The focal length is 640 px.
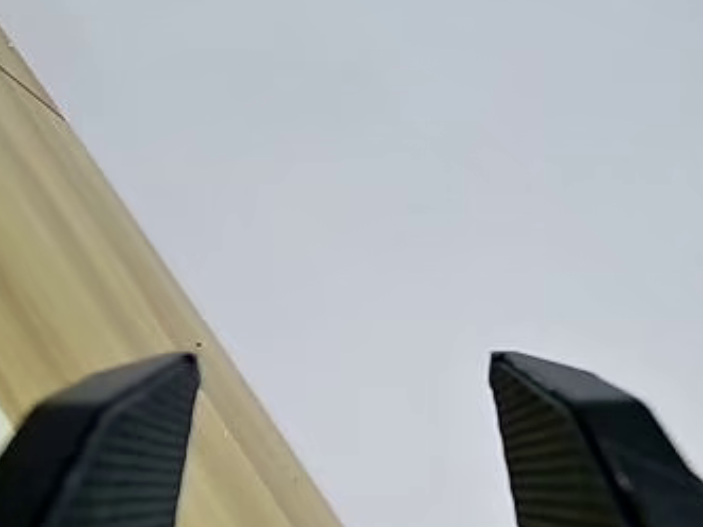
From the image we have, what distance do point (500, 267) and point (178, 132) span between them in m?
0.354

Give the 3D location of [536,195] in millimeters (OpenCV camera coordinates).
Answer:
(169, -61, 624)

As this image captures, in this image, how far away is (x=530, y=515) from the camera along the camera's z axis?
0.084 metres

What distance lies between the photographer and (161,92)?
2.245ft

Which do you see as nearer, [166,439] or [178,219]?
[166,439]

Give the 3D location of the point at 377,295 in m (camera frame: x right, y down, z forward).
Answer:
(0.025, 0.031, 0.625)

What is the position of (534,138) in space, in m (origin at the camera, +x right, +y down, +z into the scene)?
(0.168, -0.114, 0.633)

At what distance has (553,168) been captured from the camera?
626mm

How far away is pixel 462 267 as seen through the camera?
2.032 feet

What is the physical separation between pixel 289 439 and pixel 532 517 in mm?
565

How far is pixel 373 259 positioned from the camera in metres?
0.630

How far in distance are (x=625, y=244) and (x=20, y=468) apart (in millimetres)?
616

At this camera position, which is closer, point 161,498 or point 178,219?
point 161,498

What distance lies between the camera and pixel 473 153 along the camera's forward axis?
0.637 m

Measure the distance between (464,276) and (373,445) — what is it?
0.599 feet

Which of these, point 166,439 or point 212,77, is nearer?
point 166,439

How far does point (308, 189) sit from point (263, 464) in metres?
0.272

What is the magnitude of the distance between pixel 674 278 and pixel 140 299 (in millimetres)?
475

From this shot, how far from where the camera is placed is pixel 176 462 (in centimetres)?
9.0

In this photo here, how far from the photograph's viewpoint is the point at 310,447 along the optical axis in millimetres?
619

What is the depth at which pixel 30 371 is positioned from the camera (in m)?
0.346
